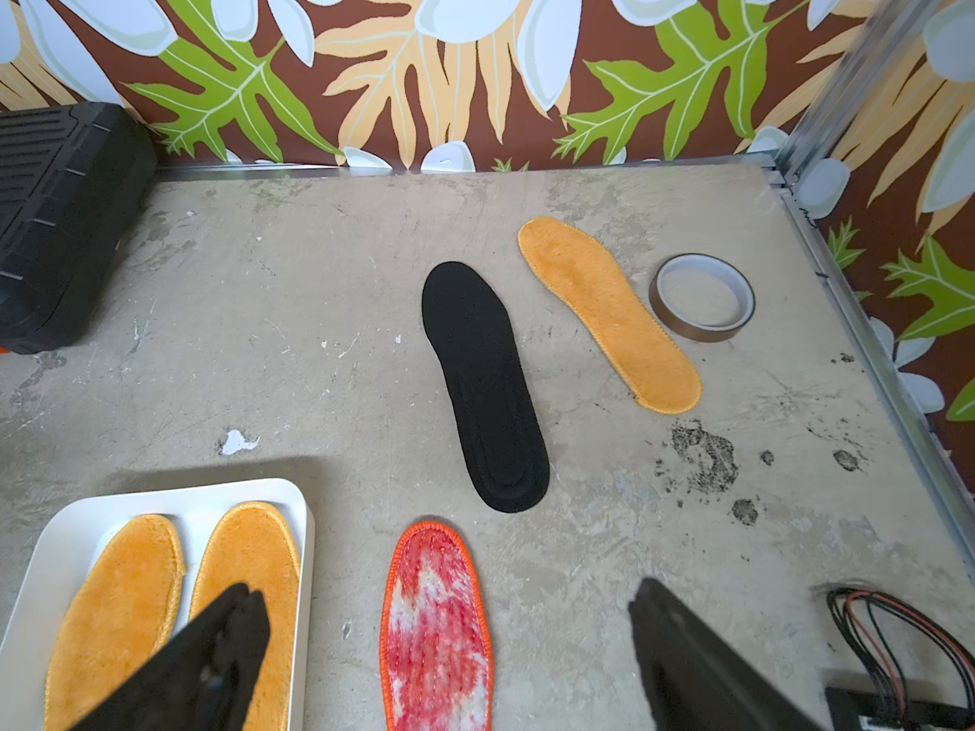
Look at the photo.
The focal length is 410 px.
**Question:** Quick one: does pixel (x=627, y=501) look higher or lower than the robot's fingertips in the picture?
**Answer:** higher

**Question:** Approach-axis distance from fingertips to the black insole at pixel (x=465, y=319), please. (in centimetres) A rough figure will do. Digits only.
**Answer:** 31

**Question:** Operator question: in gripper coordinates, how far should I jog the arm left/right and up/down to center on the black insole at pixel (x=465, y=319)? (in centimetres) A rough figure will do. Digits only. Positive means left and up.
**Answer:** [-2, -5]

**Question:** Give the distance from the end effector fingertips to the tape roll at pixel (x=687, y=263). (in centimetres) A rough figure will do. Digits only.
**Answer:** 42

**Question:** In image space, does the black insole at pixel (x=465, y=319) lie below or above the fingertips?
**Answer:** above

